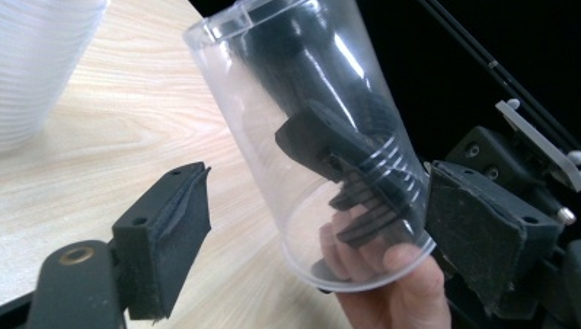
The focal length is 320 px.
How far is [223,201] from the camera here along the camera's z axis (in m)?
0.270

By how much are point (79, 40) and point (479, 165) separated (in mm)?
218

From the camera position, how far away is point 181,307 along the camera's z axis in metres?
0.180

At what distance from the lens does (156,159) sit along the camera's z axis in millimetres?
243

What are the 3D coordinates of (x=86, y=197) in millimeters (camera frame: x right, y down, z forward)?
(-118, 19, 181)

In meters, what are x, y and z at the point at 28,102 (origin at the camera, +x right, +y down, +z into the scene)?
(-0.129, -0.030, 0.152)

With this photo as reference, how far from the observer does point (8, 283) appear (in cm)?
13.2

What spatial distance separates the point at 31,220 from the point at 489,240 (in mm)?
191

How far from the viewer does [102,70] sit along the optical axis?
266 mm

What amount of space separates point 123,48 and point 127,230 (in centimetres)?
30.7

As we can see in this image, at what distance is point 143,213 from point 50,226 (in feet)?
0.416

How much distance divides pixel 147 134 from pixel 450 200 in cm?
23.4

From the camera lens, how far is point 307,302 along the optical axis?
0.265 m

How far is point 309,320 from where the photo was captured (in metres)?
0.251

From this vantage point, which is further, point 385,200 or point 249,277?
point 249,277

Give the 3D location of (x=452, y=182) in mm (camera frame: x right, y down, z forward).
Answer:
(43, 5, 84)

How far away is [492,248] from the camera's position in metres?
0.071

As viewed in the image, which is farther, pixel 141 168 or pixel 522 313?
pixel 141 168

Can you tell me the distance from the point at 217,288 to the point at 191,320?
0.097 feet

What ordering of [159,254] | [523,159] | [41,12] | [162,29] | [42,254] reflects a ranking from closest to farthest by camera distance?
[159,254] < [41,12] < [42,254] < [523,159] < [162,29]

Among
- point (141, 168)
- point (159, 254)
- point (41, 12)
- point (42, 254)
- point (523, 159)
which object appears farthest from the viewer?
point (141, 168)

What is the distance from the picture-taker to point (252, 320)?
8.29 inches

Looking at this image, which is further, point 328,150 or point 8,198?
point 8,198
